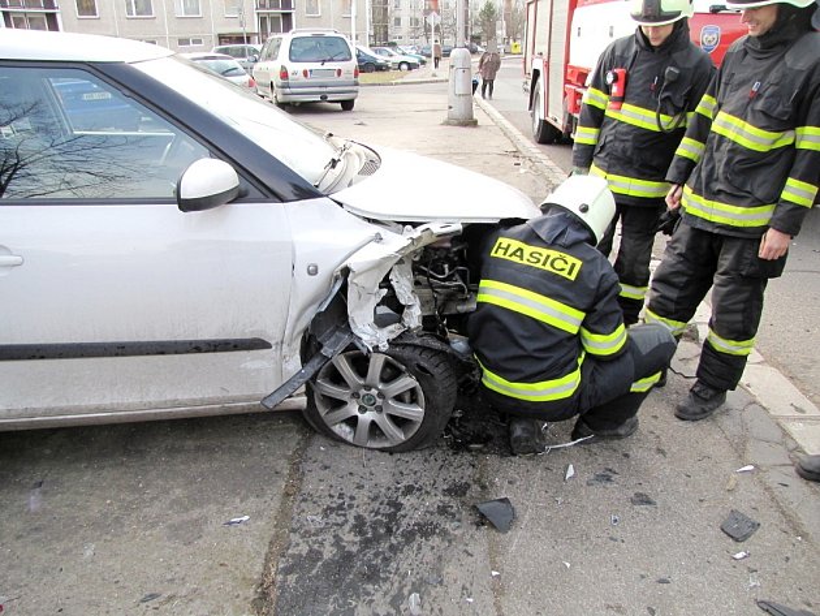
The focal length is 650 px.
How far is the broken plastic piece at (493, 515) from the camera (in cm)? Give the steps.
Endpoints: (476, 511), (515, 511)
Physical size ≈ 15.3 cm
Size in the image = 515 - 476 = 39 px
Distance from the camera = focal length · physical size / size in the image = 650 · 15.3 / 39 = 255.0 cm
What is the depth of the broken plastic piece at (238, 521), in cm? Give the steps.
Endpoints: (224, 524), (250, 517)
Physical size ≈ 10.3 cm
Size in the image = √((250 - 224)² + (524 - 517)²) = 27 px
Distance from the camera = focal length · physical size / size in the image = 650 · 10.3 / 27 = 248.0 cm
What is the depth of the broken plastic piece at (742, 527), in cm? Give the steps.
Endpoints: (725, 517), (751, 536)
Physical size ≈ 12.5 cm
Size in the image = √((751 - 725)² + (536 - 517)²) = 32 px
Distance from the camera = focal length · physical size / size in the image = 650 · 12.5 / 32 = 253.9 cm
